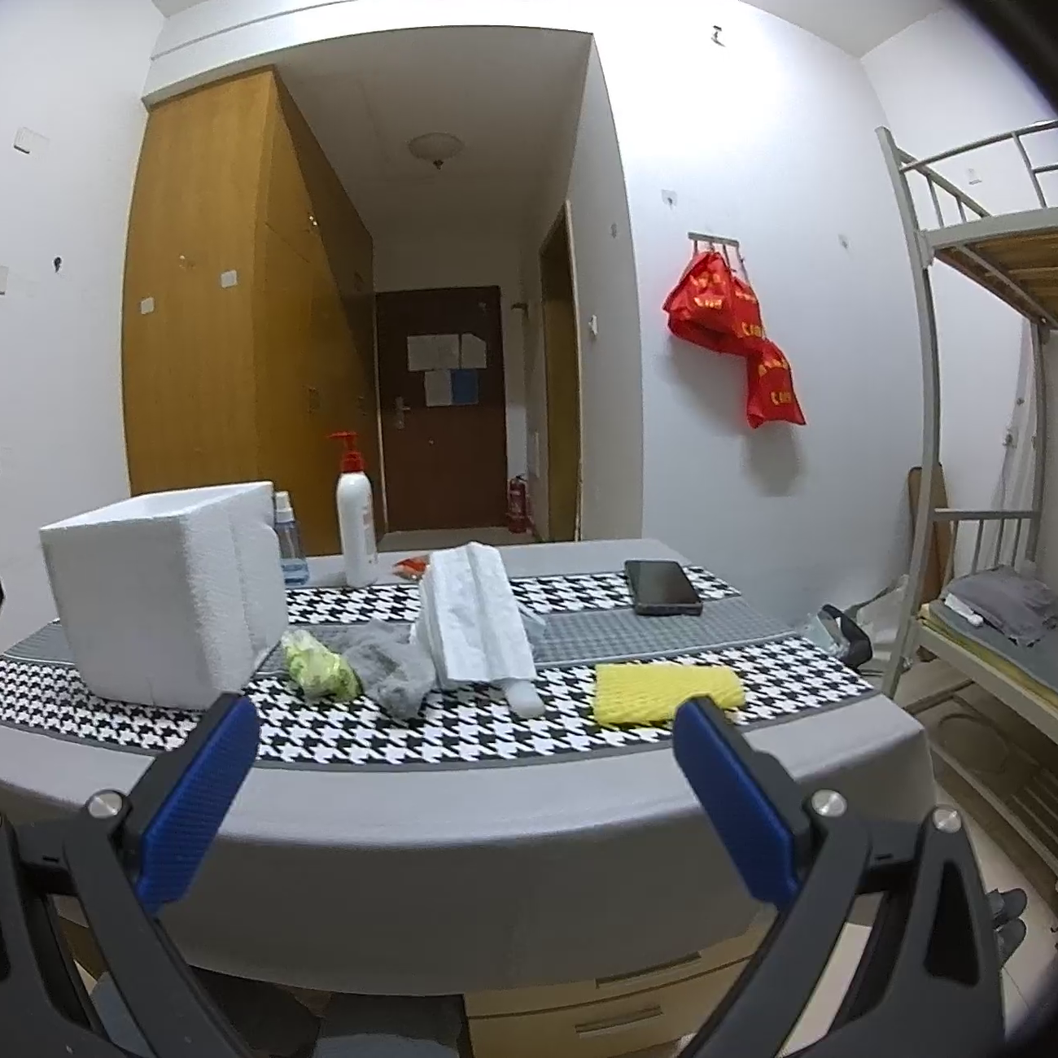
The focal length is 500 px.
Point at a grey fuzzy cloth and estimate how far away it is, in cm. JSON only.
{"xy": [398, 674], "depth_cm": 38.0}
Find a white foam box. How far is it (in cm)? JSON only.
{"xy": [168, 585], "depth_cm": 33.1}
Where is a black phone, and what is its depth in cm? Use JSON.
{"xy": [660, 585], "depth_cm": 56.3}
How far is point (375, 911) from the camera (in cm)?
24.1
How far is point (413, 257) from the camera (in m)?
3.688
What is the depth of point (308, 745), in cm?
32.2
